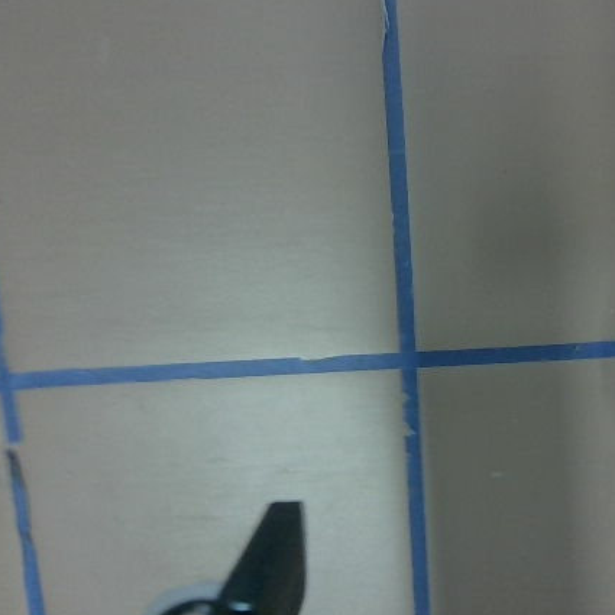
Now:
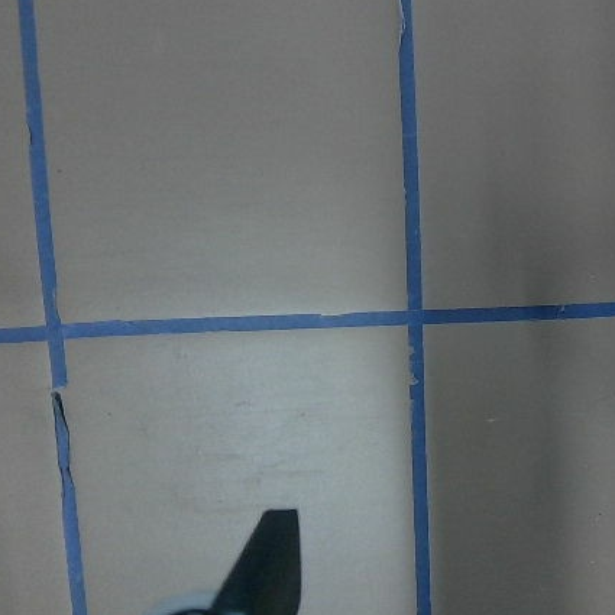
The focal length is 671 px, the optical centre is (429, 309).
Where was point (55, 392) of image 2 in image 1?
[9, 450]
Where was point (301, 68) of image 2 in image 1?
[271, 78]
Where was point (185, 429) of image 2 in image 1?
[154, 488]
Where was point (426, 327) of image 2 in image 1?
[421, 371]
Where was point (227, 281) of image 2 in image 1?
[195, 323]
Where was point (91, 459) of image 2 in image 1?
[52, 522]
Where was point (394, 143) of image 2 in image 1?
[380, 163]
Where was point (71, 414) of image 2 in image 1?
[28, 474]
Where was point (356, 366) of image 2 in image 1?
[344, 416]
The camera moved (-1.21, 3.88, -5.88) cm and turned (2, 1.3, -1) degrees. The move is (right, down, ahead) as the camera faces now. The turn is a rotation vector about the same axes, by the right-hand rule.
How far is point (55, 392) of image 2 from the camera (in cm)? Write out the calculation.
Same point in image 1: (9, 450)
Lens distortion: small
Corrected for the turn = (9, 450) rotated by (-2, -1.3, 1) degrees = (-19, 469)
Shift in y = 469 - 392 = 77 px
Pixels from centre = 469 - 309 = 160 px
Depth = (focal length · move down - pixels from centre · move ahead) / shift = (671 · 3.88 - 160 · (-5.88)) / 77 = (2603.48 - (-940.8)) / 77 = 3544.28 / 77 = 46.0 cm
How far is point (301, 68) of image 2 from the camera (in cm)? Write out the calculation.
Same point in image 1: (271, 78)
Lens distortion: small
Corrected for the turn = (271, 78) rotated by (-2, -1.3, 1) degrees = (261, 100)
Shift in x = 261 - 301 = -40 px
Pixels from centre = 261 - 429 = -168 px
Depth = (focal length · move right - pixels from centre · move ahead) / shift = (671 · (-1.21) - (-168) · (-5.88)) / (-40) = (-811.91 - 987.84) / (-40) = -1799.75 / (-40) = 45.0 cm
